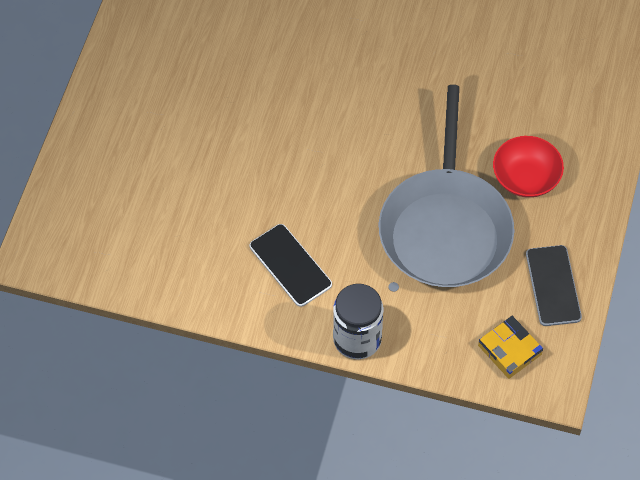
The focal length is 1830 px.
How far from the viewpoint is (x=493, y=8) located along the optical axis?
11.545 feet

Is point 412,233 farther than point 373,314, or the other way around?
point 412,233

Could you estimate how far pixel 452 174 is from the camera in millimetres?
3292

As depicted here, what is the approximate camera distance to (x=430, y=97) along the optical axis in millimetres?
3419

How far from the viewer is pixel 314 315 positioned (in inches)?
125.90

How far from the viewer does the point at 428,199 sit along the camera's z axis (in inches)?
130.20

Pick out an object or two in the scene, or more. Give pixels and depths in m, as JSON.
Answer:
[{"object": "pan", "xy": [446, 220], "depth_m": 3.286}, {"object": "bowl", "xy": [528, 166], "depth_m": 3.340}]

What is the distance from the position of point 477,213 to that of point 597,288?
0.255m

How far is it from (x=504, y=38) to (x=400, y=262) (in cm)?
53.3

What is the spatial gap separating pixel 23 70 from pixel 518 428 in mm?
1539

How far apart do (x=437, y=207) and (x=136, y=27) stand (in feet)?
2.269

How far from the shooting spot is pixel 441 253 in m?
3.253

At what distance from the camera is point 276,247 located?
325.5 centimetres

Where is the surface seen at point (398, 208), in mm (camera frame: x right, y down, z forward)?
(141, -57, 3285)

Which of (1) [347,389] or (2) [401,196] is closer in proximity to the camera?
(2) [401,196]

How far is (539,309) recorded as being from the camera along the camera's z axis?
3193mm

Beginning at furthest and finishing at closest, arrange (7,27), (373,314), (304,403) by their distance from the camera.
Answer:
(7,27) → (304,403) → (373,314)

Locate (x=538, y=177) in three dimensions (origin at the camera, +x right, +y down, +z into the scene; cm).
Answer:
(39.8, -11.4, 332.9)
